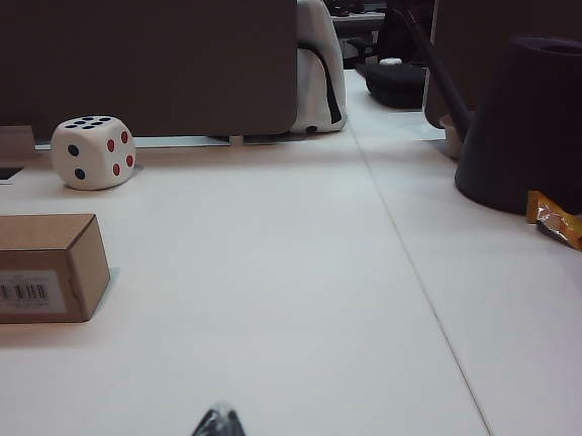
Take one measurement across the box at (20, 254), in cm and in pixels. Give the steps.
Actual span ≈ 8.9 cm
Edges: (20, 216), (22, 322)
Span in pixels = sqrt((22 - 20)^2 + (322 - 216)^2) = 106 px
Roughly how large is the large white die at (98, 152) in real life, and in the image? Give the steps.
Actual span ≈ 10.6 cm
Edges: (52, 152), (134, 152)
Span in pixels = 134 - 52 = 82 px
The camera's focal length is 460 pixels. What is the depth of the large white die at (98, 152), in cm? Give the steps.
Depth = focal length * actual span / span in pixels = 460 * 10.6 / 82 = 59.5 cm
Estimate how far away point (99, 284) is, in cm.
39.8
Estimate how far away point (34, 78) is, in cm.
72.7
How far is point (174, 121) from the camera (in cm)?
75.8
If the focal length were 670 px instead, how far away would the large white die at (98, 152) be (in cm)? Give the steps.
Depth = focal length * actual span / span in pixels = 670 * 10.6 / 82 = 86.6 cm
